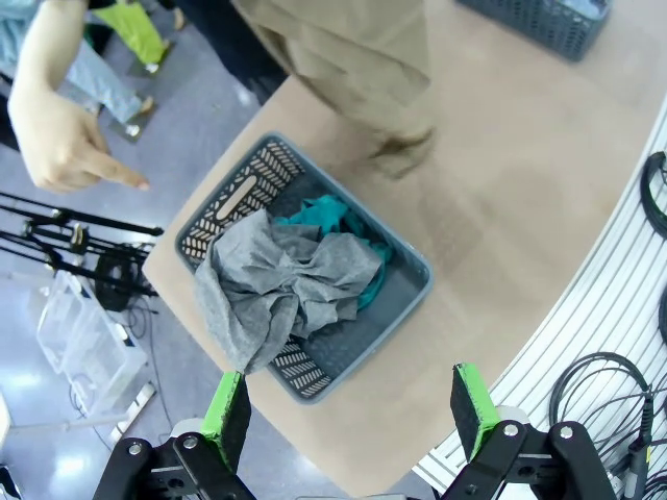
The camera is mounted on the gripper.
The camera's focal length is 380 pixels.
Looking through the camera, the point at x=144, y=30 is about 179cm away.
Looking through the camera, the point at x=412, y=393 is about 51cm away.
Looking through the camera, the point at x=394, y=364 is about 52cm away.
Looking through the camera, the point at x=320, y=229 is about 50cm away.
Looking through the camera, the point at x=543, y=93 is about 52cm away.
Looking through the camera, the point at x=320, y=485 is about 133cm away.
